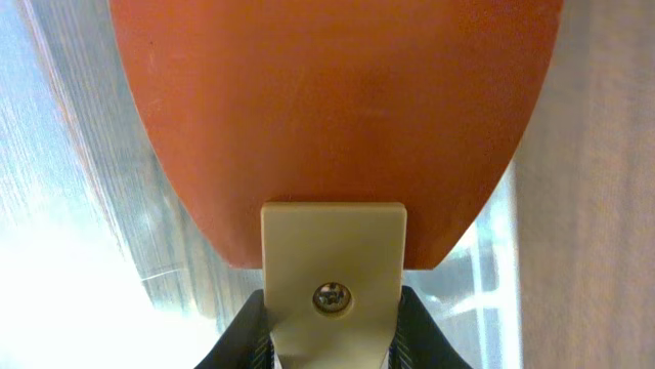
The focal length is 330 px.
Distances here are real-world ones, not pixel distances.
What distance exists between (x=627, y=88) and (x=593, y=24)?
50 mm

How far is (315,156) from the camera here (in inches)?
3.05

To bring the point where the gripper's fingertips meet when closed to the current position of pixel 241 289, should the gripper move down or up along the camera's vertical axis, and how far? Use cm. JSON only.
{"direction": "down", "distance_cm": 3.2}

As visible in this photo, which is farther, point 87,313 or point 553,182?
point 553,182

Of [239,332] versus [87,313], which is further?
[87,313]

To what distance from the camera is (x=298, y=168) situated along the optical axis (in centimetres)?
7.8

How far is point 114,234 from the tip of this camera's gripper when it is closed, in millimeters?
156

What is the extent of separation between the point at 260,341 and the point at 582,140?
245 millimetres

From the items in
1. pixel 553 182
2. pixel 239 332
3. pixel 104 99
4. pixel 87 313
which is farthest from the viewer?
pixel 553 182

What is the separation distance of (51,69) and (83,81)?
0.01 m

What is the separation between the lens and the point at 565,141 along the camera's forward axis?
21.7cm

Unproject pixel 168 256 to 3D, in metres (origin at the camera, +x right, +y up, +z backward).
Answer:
(-0.094, -0.044, -0.199)

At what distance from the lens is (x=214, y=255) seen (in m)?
0.20

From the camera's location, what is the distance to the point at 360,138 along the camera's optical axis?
0.08 metres

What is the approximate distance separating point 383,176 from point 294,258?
28 millimetres

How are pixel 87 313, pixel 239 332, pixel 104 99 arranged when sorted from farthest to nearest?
1. pixel 87 313
2. pixel 104 99
3. pixel 239 332

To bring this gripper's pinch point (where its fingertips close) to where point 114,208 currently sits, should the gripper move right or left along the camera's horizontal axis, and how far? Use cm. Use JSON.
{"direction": "left", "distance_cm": 12.0}

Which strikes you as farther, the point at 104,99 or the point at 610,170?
the point at 610,170

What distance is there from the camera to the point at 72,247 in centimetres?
19.0

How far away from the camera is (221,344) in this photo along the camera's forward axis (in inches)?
2.47

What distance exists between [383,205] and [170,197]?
0.15 m

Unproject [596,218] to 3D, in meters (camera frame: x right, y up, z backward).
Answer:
(0.192, -0.025, -0.233)

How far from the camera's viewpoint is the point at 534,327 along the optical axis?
0.808ft

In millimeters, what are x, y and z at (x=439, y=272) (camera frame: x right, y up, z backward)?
(78, -60, -225)

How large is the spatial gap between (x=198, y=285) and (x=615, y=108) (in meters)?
0.29

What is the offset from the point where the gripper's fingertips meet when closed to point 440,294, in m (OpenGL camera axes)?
(0.081, -0.042, -0.134)

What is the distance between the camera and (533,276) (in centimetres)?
23.6
